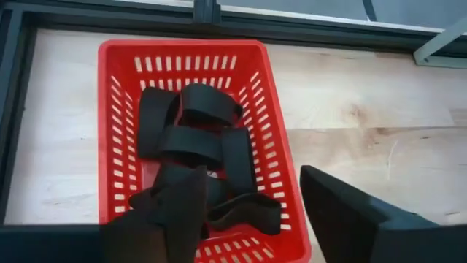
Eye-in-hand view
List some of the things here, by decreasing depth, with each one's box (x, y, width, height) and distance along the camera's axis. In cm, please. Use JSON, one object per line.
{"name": "red plastic basket", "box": [99, 40, 212, 223], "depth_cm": 19.3}
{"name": "black rubber band", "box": [137, 88, 43, 71], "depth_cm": 17.7}
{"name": "black rubber band", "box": [221, 128, 36, 68], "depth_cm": 17.1}
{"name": "black rubber band", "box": [153, 163, 75, 44], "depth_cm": 16.7}
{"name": "black rubber band", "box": [159, 126, 63, 44], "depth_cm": 16.5}
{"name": "black rubber band", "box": [180, 83, 63, 43], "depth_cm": 16.1}
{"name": "black rubber band", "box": [207, 193, 74, 42], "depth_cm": 15.9}

